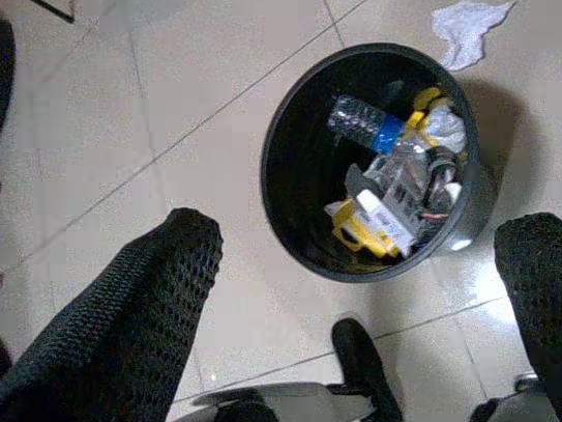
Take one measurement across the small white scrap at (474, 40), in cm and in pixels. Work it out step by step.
Real size ~ 9.6 cm
Opposite edges: (474, 1), (474, 63)
Size in pixels = 63 - 1 = 62 px
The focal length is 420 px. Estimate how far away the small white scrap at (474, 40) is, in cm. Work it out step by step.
Depth = focal length * real size / size in pixels = 420 * 9.6 / 62 = 65.0 cm
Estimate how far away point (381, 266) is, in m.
0.489
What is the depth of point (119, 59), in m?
1.163
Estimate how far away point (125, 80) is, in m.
1.136
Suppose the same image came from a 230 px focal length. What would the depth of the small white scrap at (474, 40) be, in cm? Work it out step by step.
Depth = focal length * real size / size in pixels = 230 * 9.6 / 62 = 35.6 cm
